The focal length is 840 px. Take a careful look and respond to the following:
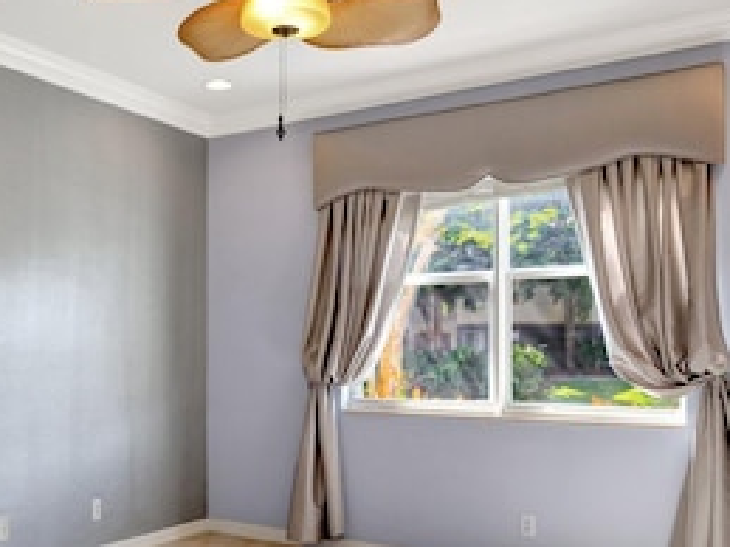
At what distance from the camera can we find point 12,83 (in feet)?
13.5

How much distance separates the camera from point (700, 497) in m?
4.04

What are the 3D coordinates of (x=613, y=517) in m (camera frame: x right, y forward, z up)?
(1.18, 4.32, -1.22)

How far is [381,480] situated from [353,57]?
2.35 m

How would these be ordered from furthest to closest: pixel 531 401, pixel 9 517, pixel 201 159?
pixel 201 159 > pixel 531 401 > pixel 9 517

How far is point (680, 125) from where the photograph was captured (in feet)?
14.1

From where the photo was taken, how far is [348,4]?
2794 mm

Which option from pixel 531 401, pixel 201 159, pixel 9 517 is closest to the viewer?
pixel 9 517

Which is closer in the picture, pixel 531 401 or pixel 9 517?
pixel 9 517

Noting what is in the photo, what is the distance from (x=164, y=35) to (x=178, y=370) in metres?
2.11

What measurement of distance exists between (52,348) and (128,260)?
810mm

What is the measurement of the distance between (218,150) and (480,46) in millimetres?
1924

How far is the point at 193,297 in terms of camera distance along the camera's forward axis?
5.39 metres

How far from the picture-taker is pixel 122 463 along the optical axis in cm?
468

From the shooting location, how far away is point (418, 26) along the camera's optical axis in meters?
2.96

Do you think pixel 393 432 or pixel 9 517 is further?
pixel 393 432

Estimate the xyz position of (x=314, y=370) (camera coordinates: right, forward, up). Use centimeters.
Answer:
(-33, 500, -59)

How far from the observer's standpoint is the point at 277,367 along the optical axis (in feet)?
17.2

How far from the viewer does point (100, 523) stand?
4.46m

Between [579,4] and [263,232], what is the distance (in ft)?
7.37

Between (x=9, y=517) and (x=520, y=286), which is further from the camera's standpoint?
(x=520, y=286)

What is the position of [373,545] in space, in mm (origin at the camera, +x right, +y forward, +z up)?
(31, 4873, -1607)

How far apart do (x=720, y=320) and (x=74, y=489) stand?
3.30 metres
